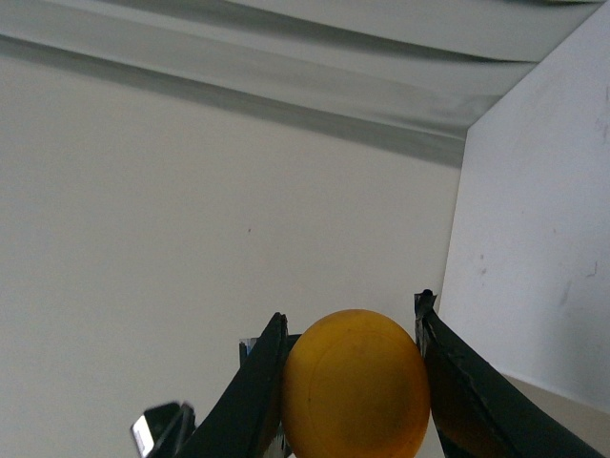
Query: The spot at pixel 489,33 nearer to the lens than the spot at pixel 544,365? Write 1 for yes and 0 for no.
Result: 0
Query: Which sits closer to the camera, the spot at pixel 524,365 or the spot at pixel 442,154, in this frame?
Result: the spot at pixel 524,365
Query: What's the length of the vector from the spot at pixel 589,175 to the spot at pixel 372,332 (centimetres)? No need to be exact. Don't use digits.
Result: forty-eight centimetres
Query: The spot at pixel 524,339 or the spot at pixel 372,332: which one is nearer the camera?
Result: the spot at pixel 372,332
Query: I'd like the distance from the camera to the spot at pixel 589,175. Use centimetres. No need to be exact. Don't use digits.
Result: forty-three centimetres
